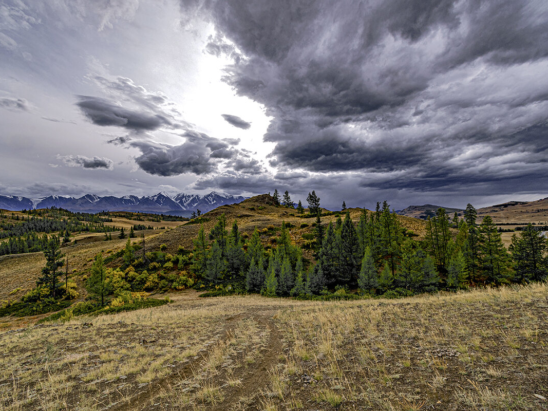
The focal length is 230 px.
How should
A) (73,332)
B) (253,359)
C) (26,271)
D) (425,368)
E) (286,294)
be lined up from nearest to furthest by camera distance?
1. (425,368)
2. (253,359)
3. (73,332)
4. (286,294)
5. (26,271)

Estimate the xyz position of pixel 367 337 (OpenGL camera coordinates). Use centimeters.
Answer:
(410, -582, -1005)

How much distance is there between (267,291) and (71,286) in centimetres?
4112

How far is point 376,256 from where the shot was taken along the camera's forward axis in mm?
44931

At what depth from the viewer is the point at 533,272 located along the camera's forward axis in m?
36.0

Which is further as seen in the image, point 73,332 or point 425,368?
point 73,332

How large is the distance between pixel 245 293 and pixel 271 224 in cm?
3842

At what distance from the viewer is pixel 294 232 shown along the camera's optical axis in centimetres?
7164

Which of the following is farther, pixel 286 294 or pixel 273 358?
pixel 286 294

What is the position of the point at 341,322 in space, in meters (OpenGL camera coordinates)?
(3.80, -6.63, -12.93)

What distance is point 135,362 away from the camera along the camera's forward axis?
9782 millimetres

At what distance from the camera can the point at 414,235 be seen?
5980 cm

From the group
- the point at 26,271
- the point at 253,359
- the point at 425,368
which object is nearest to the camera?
the point at 425,368

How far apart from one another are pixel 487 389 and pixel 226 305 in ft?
84.2

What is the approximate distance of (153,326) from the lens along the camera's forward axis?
17.0 m

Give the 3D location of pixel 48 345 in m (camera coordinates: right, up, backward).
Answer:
(-12.50, -7.82, -12.73)

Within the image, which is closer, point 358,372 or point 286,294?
point 358,372

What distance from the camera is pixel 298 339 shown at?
37.0 feet

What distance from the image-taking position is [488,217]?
39995 millimetres

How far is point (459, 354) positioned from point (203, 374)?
852 cm

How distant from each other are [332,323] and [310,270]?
90.0 feet

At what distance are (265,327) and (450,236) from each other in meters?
47.8

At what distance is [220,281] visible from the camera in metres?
46.7
